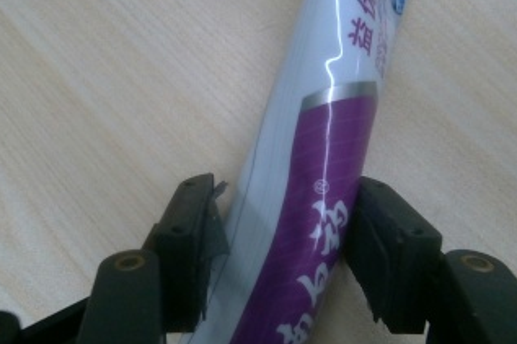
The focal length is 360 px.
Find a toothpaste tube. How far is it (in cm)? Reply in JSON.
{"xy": [287, 220], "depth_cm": 8.0}
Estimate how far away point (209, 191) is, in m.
0.088
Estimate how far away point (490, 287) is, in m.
0.059
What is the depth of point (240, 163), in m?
0.117
